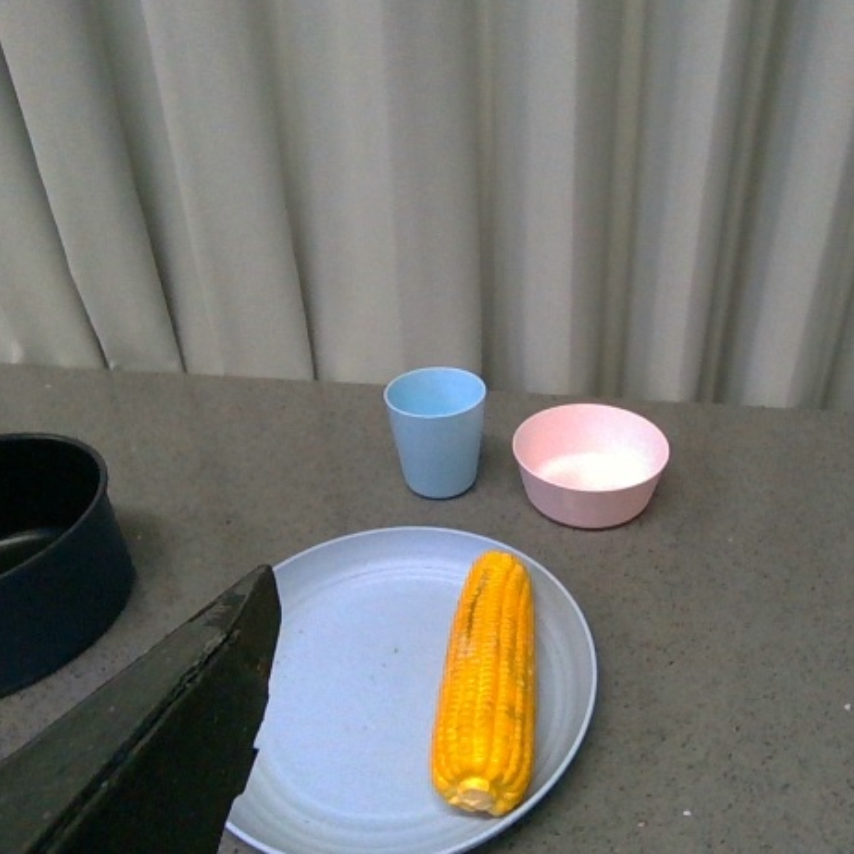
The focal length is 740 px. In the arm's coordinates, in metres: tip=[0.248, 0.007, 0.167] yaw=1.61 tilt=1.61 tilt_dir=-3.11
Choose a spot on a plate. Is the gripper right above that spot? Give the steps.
Plate: pixel (339, 780)
Going straight down, the gripper lands: below the image
Offset right in the image ≈ -0.098 m
Offset up in the image ≈ 0.161 m
Image right, in the arm's axes = (cos(yaw), sin(yaw)) = (cos(1.61), sin(1.61)) = (-0.039, 0.999)
Image up, in the arm's axes = (-sin(yaw), cos(yaw)) = (-0.999, -0.039)
Move = offset right * image right + offset up * image up = -0.098 * (-0.039, 0.999) + 0.161 * (-0.999, -0.039) = (-0.157, -0.104) m
New position = tip + move = (0.248, 0.007) + (-0.157, -0.104) = (0.091, -0.097) m
Distance to move = sqrt((-0.157)^2 + (-0.104)^2) = 0.188 m
Lined up (within 0.02 m)? 0.188 >= 0.02, so no
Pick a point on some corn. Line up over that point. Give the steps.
Corn: pixel (482, 738)
Going straight down, the gripper lands: below the image
Offset right in the image ≈ -0.025 m
Offset up in the image ≈ 0.154 m
Image right, in the arm's axes = (cos(yaw), sin(yaw)) = (cos(1.61), sin(1.61)) = (-0.039, 0.999)
Image up, in the arm's axes = (-sin(yaw), cos(yaw)) = (-0.999, -0.039)
Move = offset right * image right + offset up * image up = -0.025 * (-0.039, 0.999) + 0.154 * (-0.999, -0.039) = (-0.153, -0.031) m
New position = tip + move = (0.248, 0.007) + (-0.153, -0.031) = (0.095, -0.024) m
Distance to move = sqrt((-0.153)^2 + (-0.031)^2) = 0.156 m
Lined up before moving (within 0.02 m)? 0.156 >= 0.02, so no
